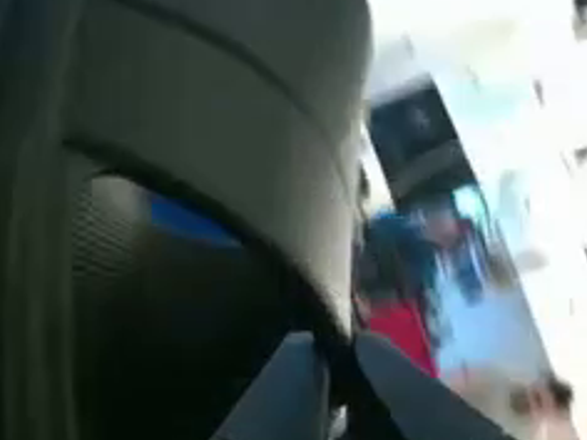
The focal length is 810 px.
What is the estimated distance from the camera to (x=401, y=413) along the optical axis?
0.263 feet

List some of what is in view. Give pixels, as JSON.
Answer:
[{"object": "black slide", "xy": [100, 207]}]

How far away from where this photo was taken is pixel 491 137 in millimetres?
4267

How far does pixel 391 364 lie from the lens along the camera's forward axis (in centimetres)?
9.5

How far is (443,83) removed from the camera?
172.41 inches

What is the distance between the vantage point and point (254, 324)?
0.157 meters

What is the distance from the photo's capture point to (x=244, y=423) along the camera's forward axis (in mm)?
77

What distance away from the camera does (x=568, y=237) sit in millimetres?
4065
